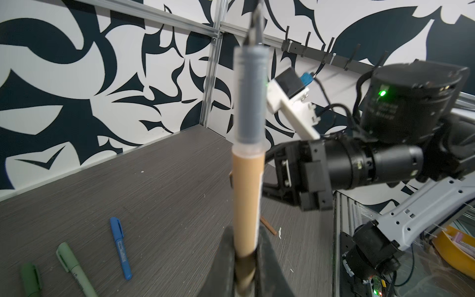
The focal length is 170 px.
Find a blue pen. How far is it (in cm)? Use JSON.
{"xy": [117, 232], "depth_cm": 36.1}
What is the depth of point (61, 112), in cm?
41.9
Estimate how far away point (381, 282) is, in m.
0.44
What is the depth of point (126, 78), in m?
0.52
